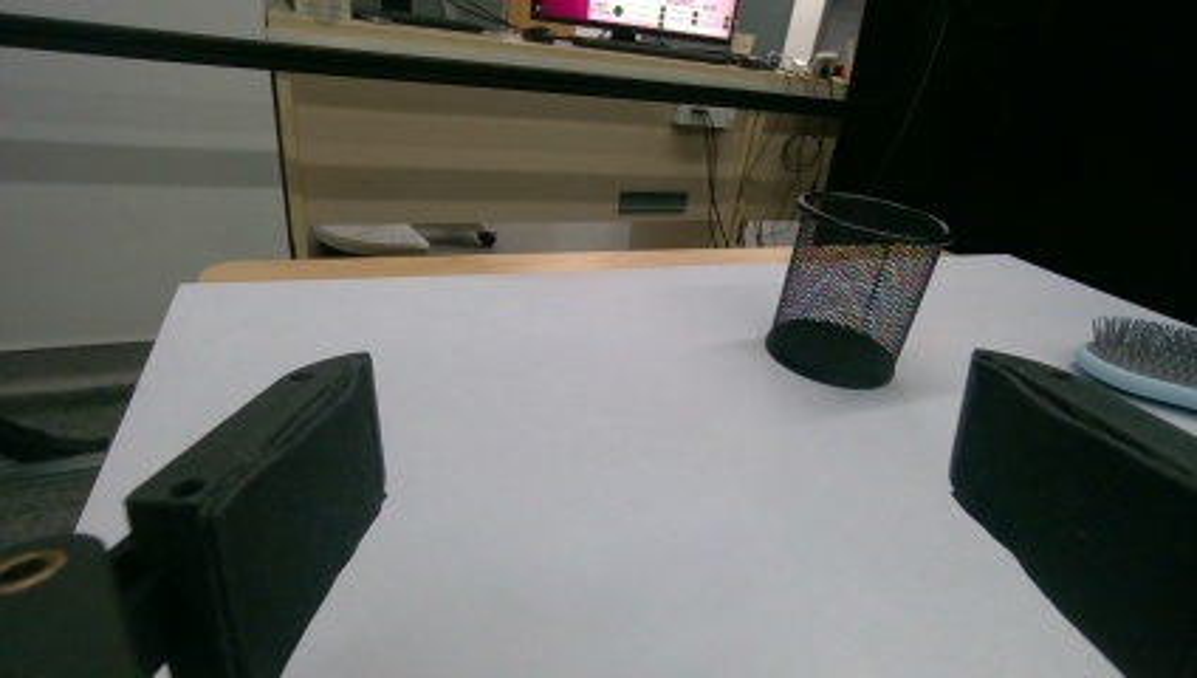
Which side of the image centre has room free of the cup, right or left?
left
Turned upside down by a half turn, would the image show the cup in its left half?
yes
